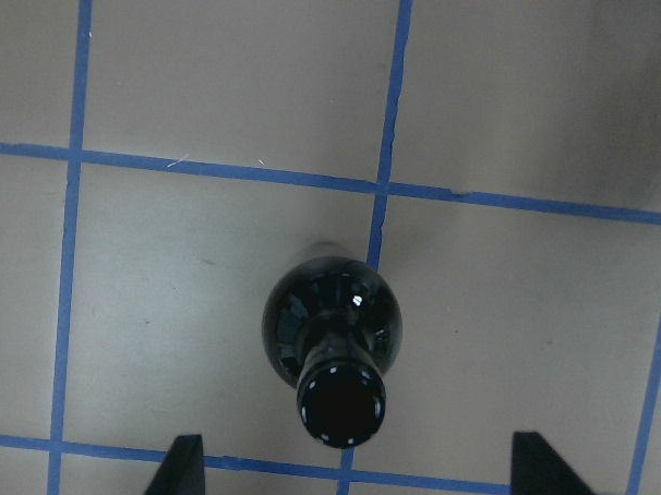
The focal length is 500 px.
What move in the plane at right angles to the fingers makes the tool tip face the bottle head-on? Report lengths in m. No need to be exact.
left: 0.00 m / up: 0.03 m
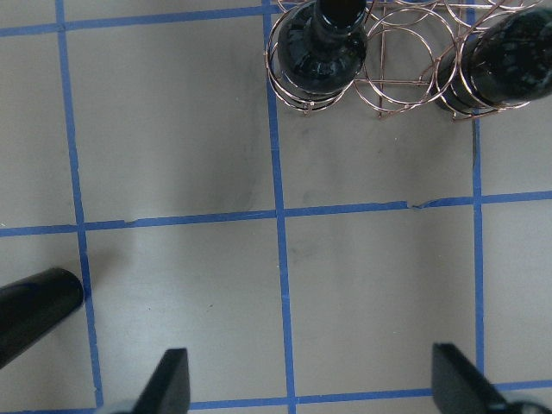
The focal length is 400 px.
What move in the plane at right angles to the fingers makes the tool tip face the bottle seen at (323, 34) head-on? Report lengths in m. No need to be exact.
right: 0.02 m / up: 0.16 m
